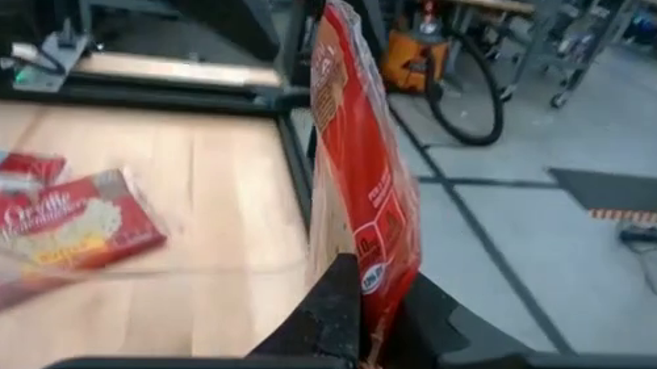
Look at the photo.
The surface at (49,130) — depth?
0.480 m
In terms of depth, which comes first from the camera: the surface at (409,74) or the surface at (288,189)?
The surface at (288,189)
I need to know which of the surface at (532,42) and the surface at (410,296) is farther from the camera.
The surface at (532,42)
What's the distance from my viewpoint to the surface at (62,84)?
0.527 m
Distance, the surface at (49,130) to the surface at (532,42)?
3.541 m
Estimate the camera's range to the surface at (488,173).
2.369 m
How far are the surface at (410,296) and the surface at (288,189) from each other?
0.410 m
